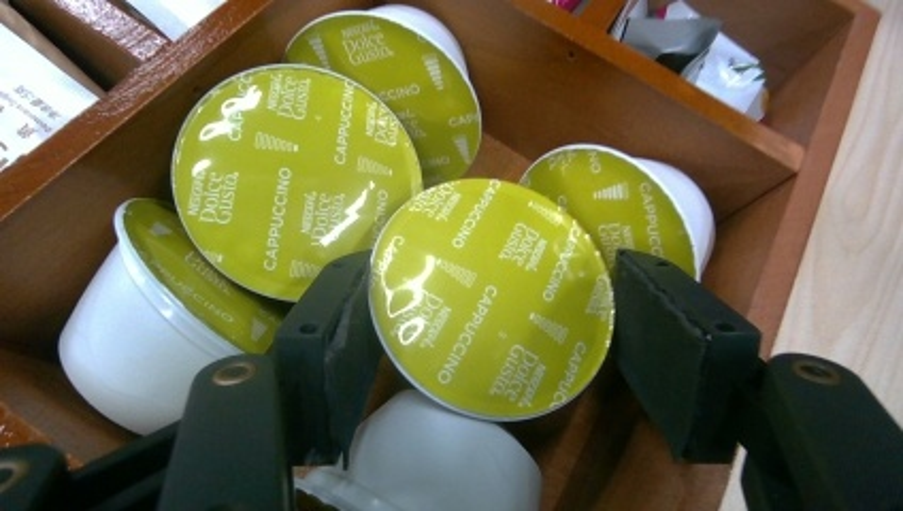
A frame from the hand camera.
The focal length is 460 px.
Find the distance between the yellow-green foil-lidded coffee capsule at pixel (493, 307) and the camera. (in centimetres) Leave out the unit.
8.1

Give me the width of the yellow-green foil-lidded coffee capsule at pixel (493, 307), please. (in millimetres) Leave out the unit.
43

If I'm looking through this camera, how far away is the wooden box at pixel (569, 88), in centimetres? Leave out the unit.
12.1

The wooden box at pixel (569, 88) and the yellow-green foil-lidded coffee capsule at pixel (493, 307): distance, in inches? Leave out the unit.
2.8

